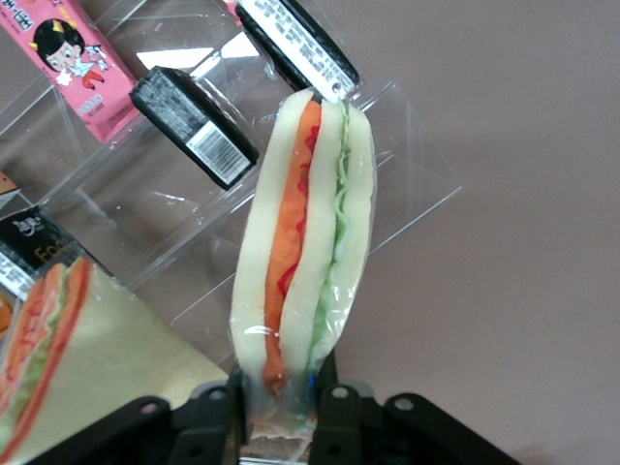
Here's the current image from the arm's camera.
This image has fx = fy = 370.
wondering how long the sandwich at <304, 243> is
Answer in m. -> 0.149 m
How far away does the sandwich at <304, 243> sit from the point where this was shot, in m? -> 0.153 m
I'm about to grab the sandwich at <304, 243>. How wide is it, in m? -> 0.050 m
